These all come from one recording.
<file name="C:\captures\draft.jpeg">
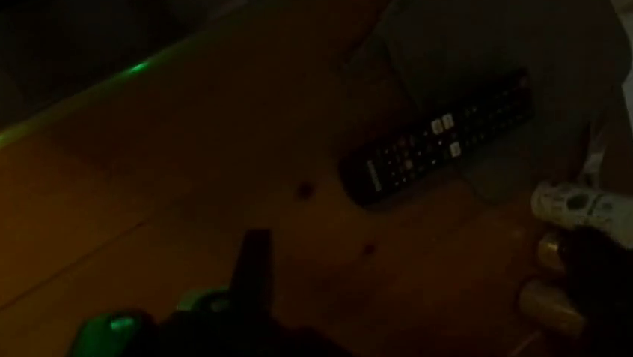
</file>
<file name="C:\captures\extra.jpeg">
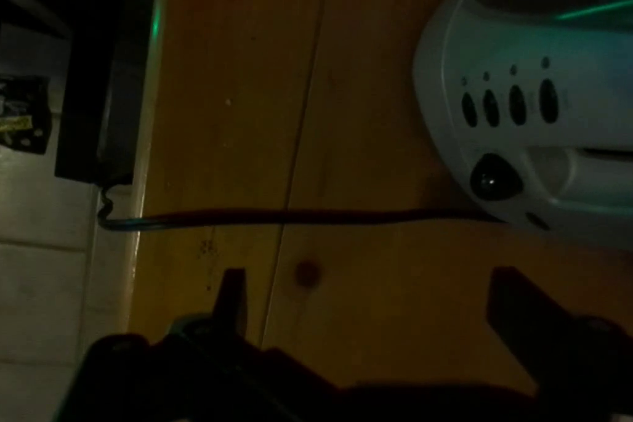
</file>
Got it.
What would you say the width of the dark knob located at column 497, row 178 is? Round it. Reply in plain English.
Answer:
The dark knob located at column 497, row 178: about 1 inch.
